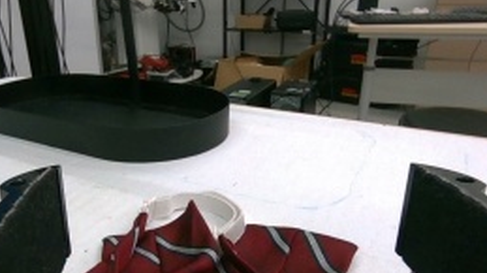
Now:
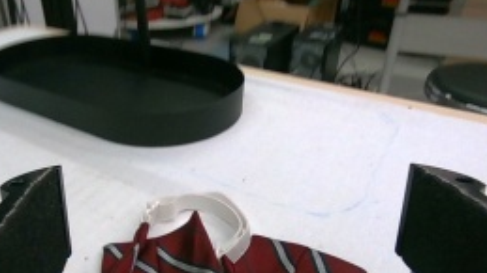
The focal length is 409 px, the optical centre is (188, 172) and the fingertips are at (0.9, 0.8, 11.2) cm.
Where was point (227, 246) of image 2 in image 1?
[224, 228]
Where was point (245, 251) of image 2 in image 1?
[240, 237]
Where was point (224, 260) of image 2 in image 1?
[222, 240]
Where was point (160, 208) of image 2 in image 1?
[157, 203]
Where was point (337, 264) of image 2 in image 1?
[329, 241]
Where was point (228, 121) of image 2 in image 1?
[216, 139]
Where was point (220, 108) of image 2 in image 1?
[209, 123]
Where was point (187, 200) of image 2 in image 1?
[182, 198]
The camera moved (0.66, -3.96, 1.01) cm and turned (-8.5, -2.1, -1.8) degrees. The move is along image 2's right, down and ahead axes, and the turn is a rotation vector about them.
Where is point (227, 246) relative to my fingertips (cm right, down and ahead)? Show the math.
Same point in image 1: (224, 228)
Lens distortion: small
Corrected for the turn = (224, 228) rotated by (8.5, 2.1, 1.8) degrees = (238, 168)
Disparity in y = 168 - 246 = -78 px
Pixels from centre = 168 - 172 = -4 px
Depth = (focal length · move down - pixels from centre · move ahead) / disparity = (409 · (-3.96) - (-4) · 1.01) / (-78) = (-1619.64 - (-4.04)) / (-78) = -1615.6 / (-78) = 20.7 cm
Right of the camera = (x - centre x) · depth / focal length = (227 - 188) · 20.7 / 409 = 2.0 cm
Down from the camera = (y - centre y) · depth / focal length = (246 - 172) · 20.7 / 409 = 3.7 cm
From the fingertips = (right, down, depth) - fingertips = (2.0, 3.7, 20.7) - (0.9, 0.8, 11.2) = (1.1, 2.9, 9.5) cm
Would the fingertips close on that exact spot? no
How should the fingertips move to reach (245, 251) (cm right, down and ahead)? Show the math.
Same point in image 1: (240, 237)
Lens distortion: small
Corrected for the turn = (240, 237) rotated by (8.5, 2.1, 1.8) degrees = (253, 178)
Disparity in y = 178 - 251 = -73 px
Pixels from centre = 178 - 172 = 6 px
Depth = (focal length · move down - pixels from centre · move ahead) / disparity = (409 · (-3.96) - 6 · 1.01) / (-73) = (-1619.64 - 6.06) / (-73) = -1625.7 / (-73) = 22.3 cm
Right of the camera = (x - centre x) · depth / focal length = (245 - 188) · 22.3 / 409 = 3.1 cm
Down from the camera = (y - centre y) · depth / focal length = (251 - 172) · 22.3 / 409 = 4.3 cm
From the fingertips = (right, down, depth) - fingertips = (3.1, 4.3, 22.3) - (0.9, 0.8, 11.2) = (2.2, 3.5, 11.1) cm
Would the fingertips close on that exact spot? no
